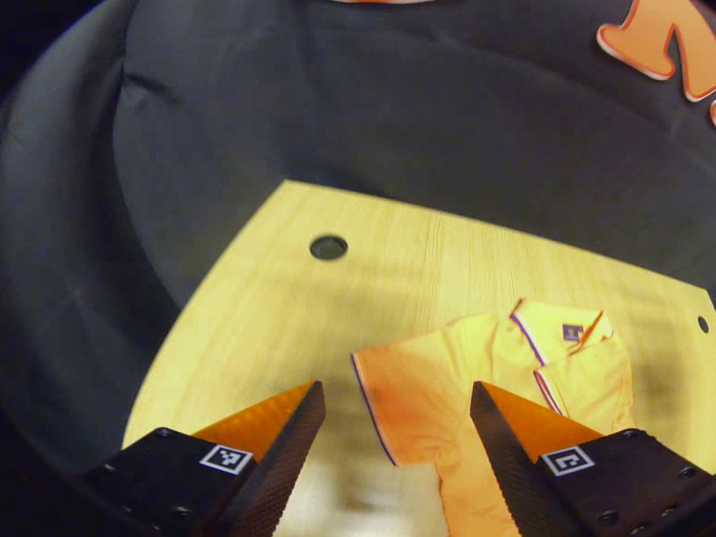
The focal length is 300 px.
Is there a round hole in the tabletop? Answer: Yes, there is
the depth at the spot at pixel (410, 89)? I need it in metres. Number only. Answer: 0.331
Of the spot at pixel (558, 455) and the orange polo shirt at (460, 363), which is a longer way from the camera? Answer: orange polo shirt at (460, 363)
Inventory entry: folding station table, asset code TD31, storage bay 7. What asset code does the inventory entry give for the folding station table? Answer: TD31
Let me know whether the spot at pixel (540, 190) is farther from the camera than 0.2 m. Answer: Yes.
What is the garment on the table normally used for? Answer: Wearing on the upper body
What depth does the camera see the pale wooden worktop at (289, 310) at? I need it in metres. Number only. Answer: 0.361
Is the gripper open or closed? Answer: Open
